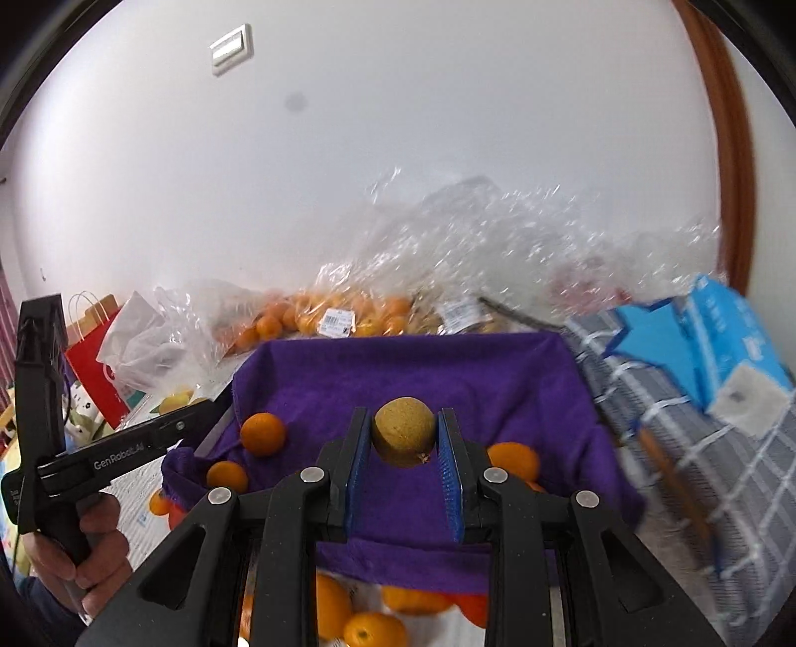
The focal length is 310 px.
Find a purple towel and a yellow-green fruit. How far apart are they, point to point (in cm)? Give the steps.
Purple towel: at (510, 387), depth ≈ 24.4 cm
Yellow-green fruit: at (404, 430), depth ≈ 10.6 cm
Gap across the image ≈ 8.9 cm
Depth gap = 24.4 - 10.6 = 13.8 cm
Straight-line distance = √(gap across the image² + depth gap²) = √(8.9² + 13.8²) = 16.4 cm
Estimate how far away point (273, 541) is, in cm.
5.1
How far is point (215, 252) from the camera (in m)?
0.494
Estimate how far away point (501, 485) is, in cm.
7.3
